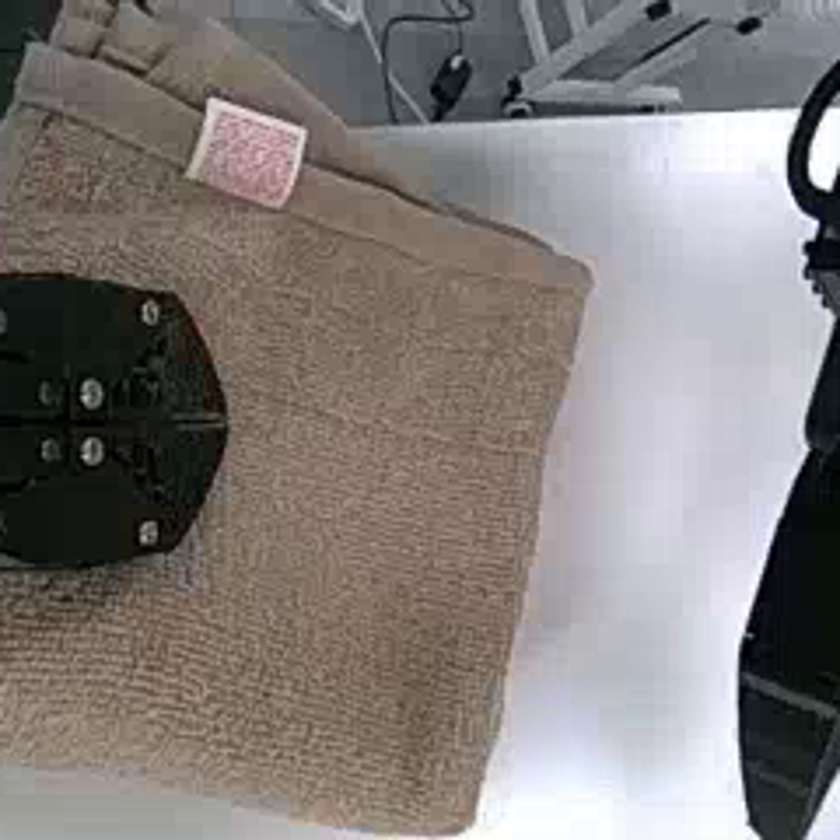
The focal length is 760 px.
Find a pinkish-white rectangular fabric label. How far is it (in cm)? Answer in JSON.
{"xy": [250, 155], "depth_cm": 22.6}
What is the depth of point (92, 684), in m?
0.177
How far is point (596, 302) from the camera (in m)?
0.341
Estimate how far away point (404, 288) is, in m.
0.248
